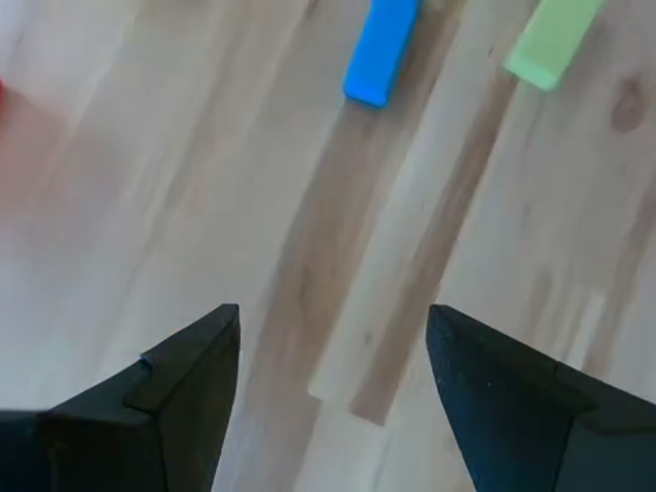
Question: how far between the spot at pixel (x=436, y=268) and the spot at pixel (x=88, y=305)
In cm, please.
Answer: Around 19.6 cm, point to point.

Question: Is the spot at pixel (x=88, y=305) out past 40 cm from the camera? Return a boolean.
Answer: false

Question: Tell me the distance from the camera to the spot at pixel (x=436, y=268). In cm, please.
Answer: Somewhere near 25.1 cm.

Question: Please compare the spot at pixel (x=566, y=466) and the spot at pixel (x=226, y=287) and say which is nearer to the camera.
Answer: Closer: the spot at pixel (x=566, y=466)

